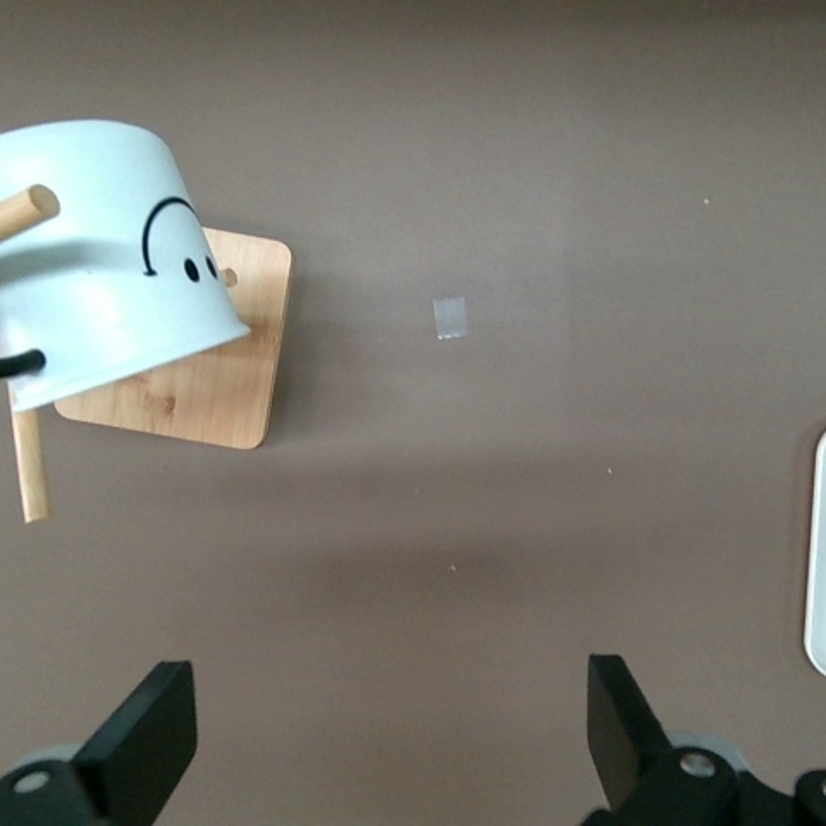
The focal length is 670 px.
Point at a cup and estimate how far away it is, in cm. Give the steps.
Location: (112, 288)
Endpoints: (12, 132), (98, 384)
Apparent span = √((98 − 12)² + (384 − 132)²) = 266 px
True span ≈ 8.8 cm
Distance from the camera = focal length × true span / apparent span = 670 × 8.8 / 266 = 22.2 cm
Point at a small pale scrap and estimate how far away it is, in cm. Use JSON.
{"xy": [449, 310], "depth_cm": 51.6}
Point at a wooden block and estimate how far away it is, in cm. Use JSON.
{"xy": [209, 396], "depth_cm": 50.7}
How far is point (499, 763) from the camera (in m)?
0.548
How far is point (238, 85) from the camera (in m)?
0.497
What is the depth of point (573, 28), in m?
0.498
